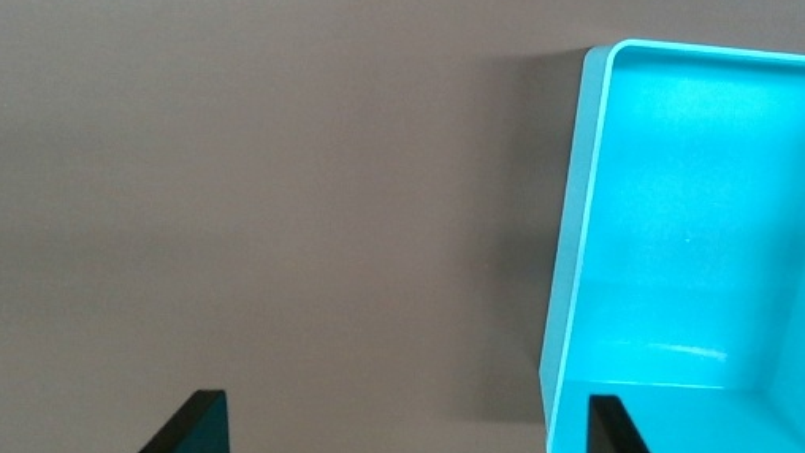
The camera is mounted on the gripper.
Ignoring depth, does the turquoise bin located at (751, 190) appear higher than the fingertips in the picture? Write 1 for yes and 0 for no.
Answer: 1
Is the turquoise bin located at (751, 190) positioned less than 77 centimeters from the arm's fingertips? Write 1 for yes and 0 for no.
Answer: 1
